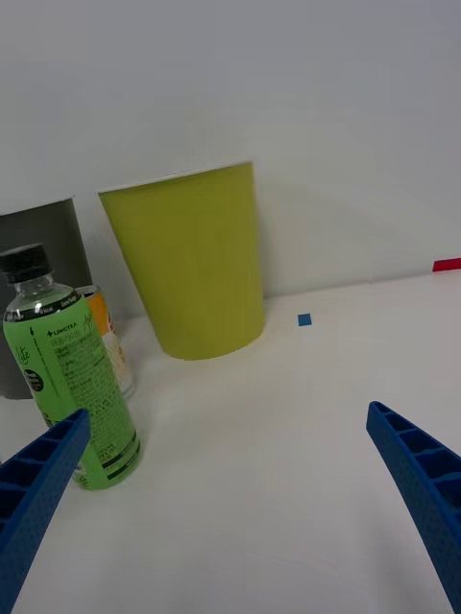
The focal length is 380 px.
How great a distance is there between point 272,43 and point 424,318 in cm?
41.3

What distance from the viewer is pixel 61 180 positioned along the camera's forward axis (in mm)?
590

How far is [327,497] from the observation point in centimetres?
27.2

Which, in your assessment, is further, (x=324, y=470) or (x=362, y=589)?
(x=324, y=470)

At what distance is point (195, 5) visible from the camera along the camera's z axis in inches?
18.95

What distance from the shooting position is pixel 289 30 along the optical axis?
0.486 m

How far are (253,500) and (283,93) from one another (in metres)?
0.506

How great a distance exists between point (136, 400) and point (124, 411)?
12.4cm

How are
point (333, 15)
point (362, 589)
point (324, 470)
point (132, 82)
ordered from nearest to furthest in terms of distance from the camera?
point (362, 589) < point (324, 470) < point (333, 15) < point (132, 82)

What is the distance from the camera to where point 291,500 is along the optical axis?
27.6 cm

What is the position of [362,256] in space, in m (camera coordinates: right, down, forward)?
(0.217, -0.084, 0.613)

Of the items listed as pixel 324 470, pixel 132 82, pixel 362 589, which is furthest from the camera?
pixel 132 82

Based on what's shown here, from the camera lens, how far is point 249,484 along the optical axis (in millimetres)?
297

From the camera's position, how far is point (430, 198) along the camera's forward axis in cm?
56.7

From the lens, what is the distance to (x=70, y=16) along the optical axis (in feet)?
1.626

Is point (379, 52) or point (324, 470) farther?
point (379, 52)

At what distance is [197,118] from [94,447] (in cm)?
45.9

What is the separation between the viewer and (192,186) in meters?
0.392

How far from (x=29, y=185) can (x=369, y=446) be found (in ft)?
1.990

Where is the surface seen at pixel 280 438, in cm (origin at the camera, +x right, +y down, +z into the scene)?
(4.6, 11.7, 33.6)

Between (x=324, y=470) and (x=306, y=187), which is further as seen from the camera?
(x=306, y=187)

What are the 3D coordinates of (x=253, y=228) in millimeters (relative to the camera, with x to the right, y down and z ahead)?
(30, -99, 472)

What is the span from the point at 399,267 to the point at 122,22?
1.764 ft
